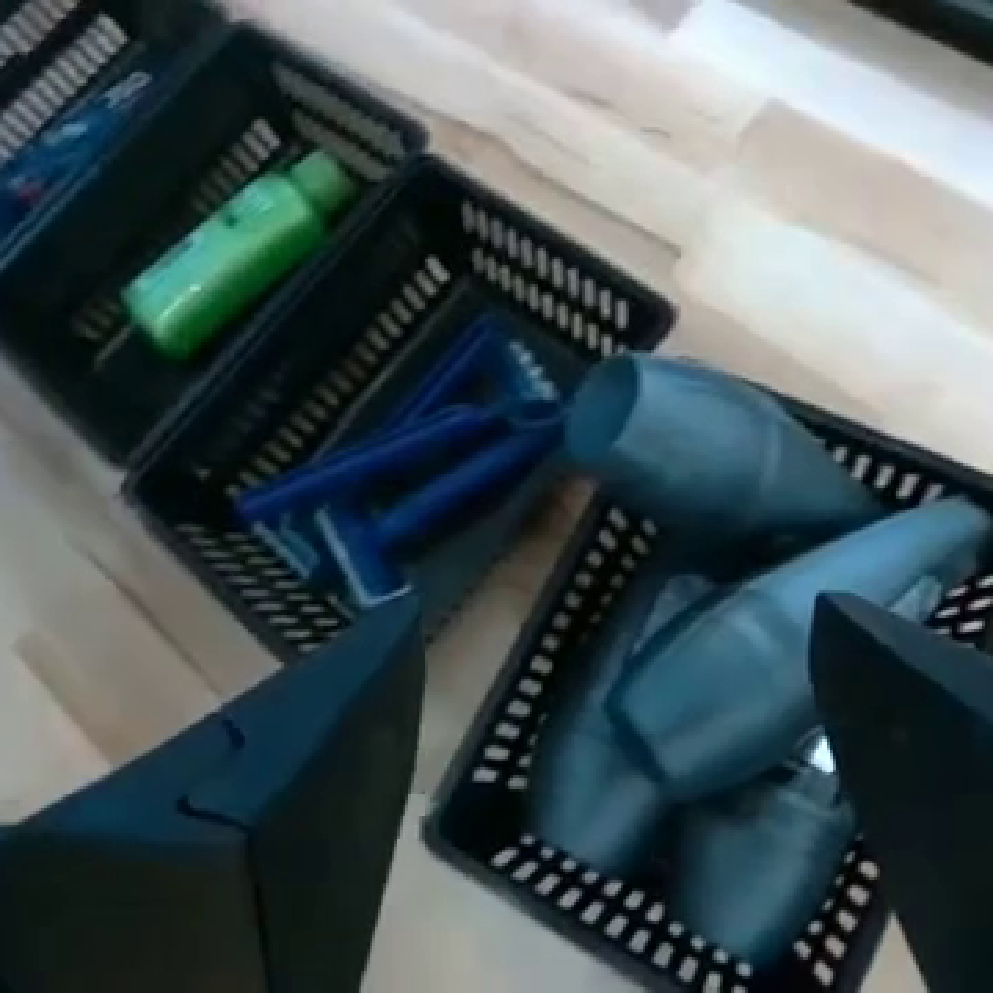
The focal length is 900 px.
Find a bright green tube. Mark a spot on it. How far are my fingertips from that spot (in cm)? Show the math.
Where the fingertips would meet: pixel (640, 648), depth ≈ 10.9 cm
Bright green tube: pixel (233, 252), depth ≈ 34.4 cm
Ahead = object depth − fingertip depth = 34.4 − 10.9 = 23.5 cm
Right of the fingertips ≈ -13.3 cm
Down from the fingertips ≈ -11.1 cm
Straight-line distance = √(ahead² + right² + down²) = √(23.5² + (-13.3)² + (-11.1)²) = 29.2 cm
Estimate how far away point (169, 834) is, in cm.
5.6
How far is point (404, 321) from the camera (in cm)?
33.9
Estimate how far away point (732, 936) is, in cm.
22.6
